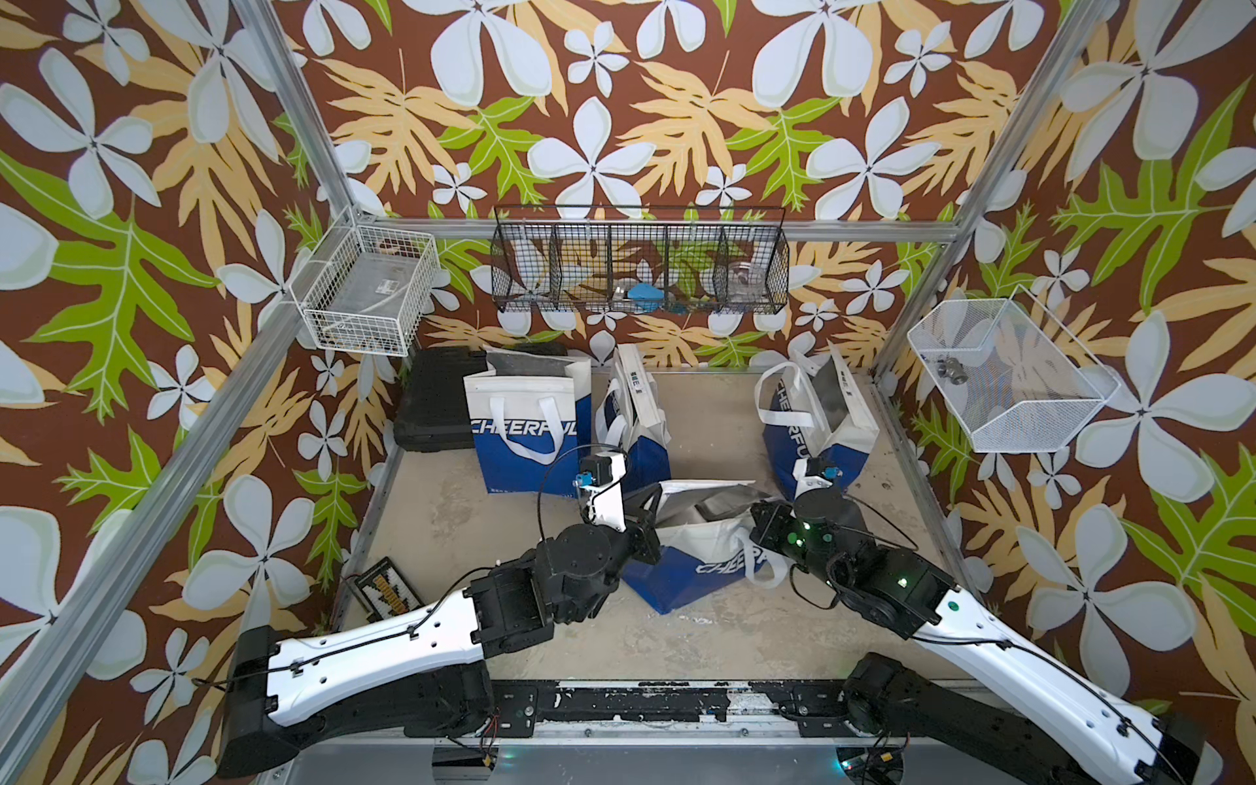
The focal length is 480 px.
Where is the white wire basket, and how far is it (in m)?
(367, 299), 0.858 m
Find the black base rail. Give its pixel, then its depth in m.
(517, 708), 0.757 m
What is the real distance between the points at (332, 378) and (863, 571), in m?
0.928
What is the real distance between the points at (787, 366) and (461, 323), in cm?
75.8
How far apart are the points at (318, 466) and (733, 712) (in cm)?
82.3
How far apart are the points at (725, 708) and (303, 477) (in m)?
0.792
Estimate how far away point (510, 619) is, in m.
0.488
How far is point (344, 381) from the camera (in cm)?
93.5
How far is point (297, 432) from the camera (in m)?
0.799
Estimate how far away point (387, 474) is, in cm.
109.6
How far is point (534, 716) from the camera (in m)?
0.751
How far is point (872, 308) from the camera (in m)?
1.127
